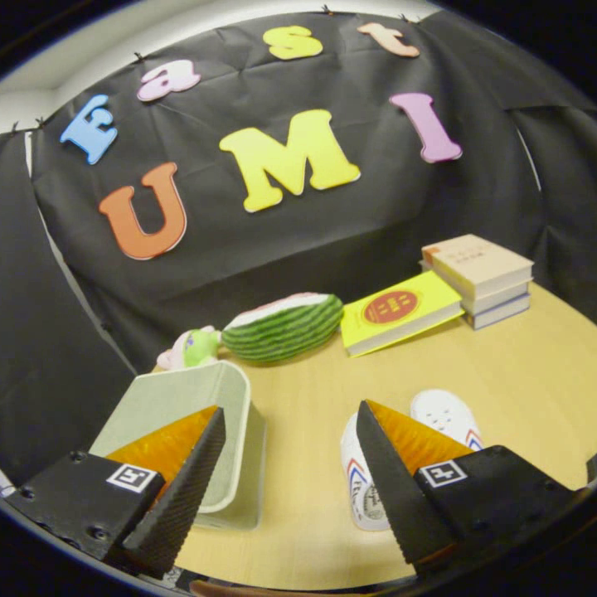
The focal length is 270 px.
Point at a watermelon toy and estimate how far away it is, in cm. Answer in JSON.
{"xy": [284, 326], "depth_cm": 56.8}
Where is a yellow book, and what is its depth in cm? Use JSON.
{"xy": [400, 311], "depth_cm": 55.7}
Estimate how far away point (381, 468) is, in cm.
9.0
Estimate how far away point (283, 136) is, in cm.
62.0
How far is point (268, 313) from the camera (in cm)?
57.4
